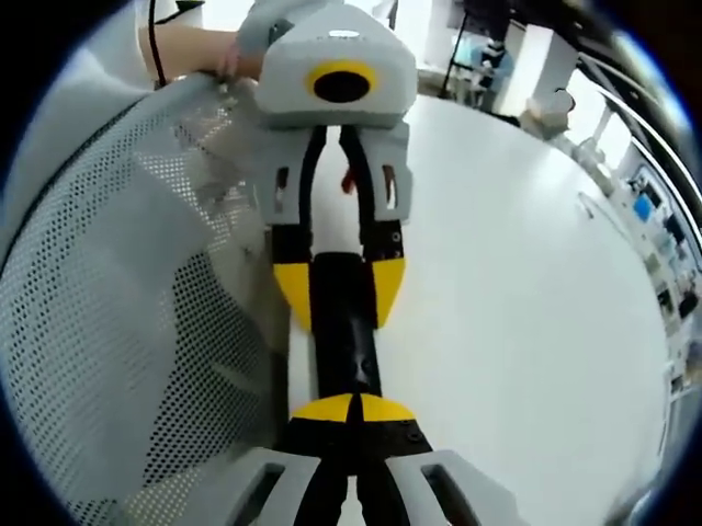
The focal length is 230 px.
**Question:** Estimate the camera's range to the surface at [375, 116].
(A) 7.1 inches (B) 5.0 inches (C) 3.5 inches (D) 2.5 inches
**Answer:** (C) 3.5 inches

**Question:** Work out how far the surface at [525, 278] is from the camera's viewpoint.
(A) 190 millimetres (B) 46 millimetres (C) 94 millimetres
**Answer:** (A) 190 millimetres

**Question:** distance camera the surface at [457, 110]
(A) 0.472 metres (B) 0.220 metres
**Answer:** (A) 0.472 metres

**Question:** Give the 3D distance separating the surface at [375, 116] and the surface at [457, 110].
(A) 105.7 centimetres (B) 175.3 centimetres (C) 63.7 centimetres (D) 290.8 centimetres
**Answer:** (C) 63.7 centimetres

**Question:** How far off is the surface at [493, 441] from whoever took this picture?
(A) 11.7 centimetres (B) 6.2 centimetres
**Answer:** (A) 11.7 centimetres

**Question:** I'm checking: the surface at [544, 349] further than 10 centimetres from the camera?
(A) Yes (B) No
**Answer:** (A) Yes

